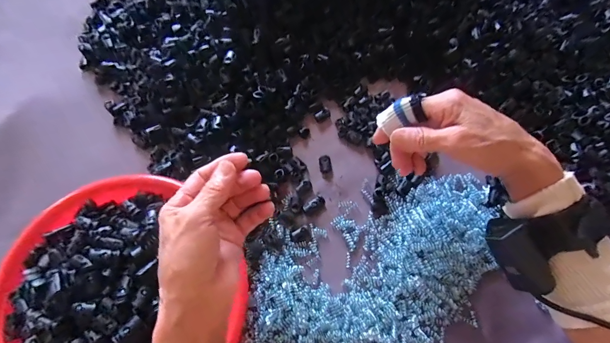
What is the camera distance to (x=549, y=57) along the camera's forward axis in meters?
0.39

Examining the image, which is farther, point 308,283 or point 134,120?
point 134,120

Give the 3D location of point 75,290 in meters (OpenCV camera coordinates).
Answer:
(-0.220, 0.115, 0.321)

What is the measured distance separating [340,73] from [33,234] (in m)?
0.40

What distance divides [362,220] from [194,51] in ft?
0.92

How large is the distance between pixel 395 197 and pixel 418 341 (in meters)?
0.15

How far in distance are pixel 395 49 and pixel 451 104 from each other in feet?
0.60

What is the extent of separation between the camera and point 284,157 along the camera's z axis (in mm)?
398

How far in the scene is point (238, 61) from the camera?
394 millimetres

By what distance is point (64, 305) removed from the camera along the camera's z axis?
318 mm

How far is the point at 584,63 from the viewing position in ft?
1.29

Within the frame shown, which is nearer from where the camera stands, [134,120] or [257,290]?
[257,290]

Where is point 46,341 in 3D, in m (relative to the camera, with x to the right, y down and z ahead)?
(-0.242, 0.160, 0.314)

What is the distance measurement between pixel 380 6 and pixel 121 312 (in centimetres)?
45.2

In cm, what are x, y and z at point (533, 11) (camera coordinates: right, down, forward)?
(29.4, -20.5, 40.8)

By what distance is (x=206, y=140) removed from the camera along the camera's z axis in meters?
0.38

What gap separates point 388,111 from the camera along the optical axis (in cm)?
29.7

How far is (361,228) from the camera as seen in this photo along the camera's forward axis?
1.224 ft

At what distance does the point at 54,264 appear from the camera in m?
0.34

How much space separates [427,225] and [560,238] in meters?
0.12
